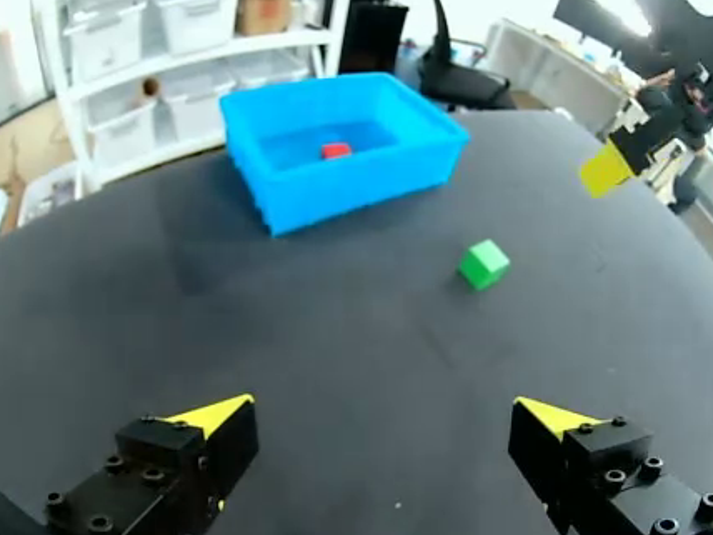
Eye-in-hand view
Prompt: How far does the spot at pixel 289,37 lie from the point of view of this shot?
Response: 115.2cm

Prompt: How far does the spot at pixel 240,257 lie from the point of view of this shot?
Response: 29.7cm

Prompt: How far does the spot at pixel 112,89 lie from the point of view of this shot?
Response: 104.9cm

